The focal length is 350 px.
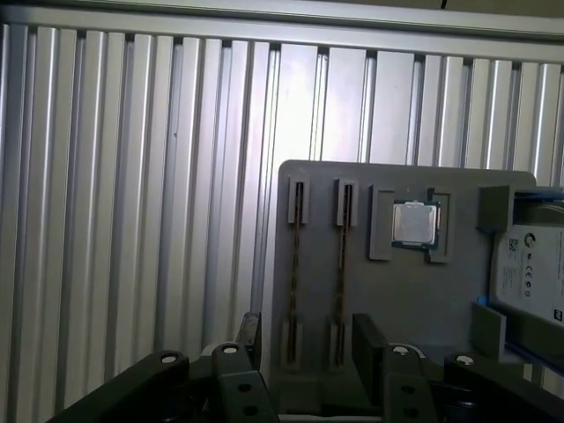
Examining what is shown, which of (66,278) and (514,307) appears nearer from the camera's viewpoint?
(514,307)

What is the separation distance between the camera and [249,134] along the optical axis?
28.0 centimetres

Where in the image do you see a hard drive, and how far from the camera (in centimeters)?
(528,274), 23.1 centimeters

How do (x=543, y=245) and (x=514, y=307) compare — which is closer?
(x=543, y=245)

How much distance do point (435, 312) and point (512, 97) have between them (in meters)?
0.185

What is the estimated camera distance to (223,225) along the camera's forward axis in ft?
0.923

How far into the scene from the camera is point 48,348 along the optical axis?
284 millimetres

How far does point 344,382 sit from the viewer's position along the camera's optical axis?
0.912ft

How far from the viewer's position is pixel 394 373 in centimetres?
9.2

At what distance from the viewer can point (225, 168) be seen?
280 mm

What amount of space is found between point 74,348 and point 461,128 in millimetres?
365

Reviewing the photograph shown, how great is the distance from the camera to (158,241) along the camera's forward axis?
281 mm

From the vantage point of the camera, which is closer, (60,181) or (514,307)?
(514,307)

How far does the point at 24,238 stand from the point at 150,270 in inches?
4.29

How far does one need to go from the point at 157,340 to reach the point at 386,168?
231 millimetres

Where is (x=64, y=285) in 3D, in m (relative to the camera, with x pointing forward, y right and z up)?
(0.284, -0.180, -0.058)

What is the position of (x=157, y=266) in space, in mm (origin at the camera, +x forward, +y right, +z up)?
(282, -102, -42)

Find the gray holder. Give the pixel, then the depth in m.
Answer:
(415, 300), 0.276 m

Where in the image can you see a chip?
(415, 223)

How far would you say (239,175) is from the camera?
0.280 metres
